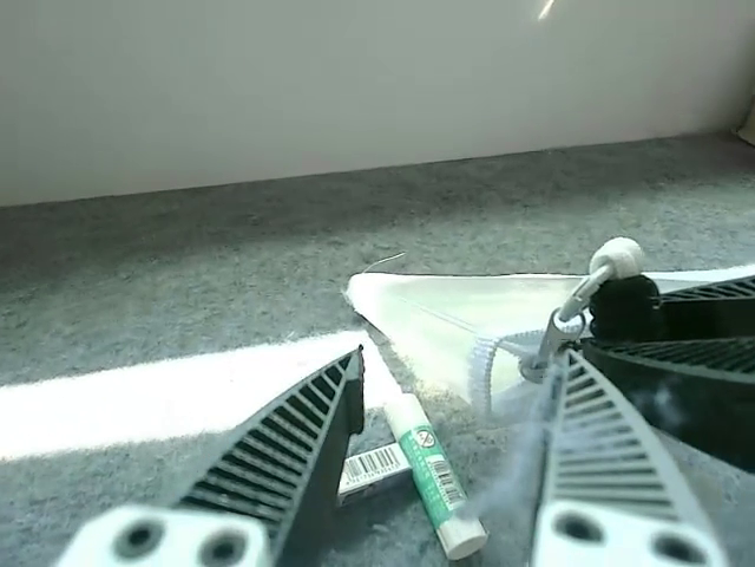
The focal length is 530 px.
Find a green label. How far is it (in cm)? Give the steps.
Position in the image: (441, 493)
Edges: (415, 428), (451, 515)
Size in pixels = sqrt((451 - 415)^2 + (515 - 428)^2) = 94 px
Real size ≈ 4.5 cm
Distance from the camera = focal length * real size / size in pixels = 530 * 4.5 / 94 = 25.4 cm
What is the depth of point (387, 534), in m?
0.240
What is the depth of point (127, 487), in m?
0.255
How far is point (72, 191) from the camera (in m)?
0.452
